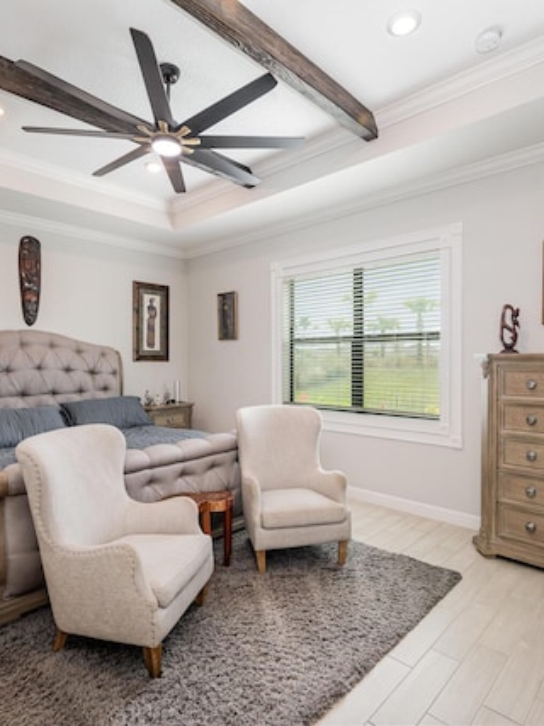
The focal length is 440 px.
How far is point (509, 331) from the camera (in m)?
2.99
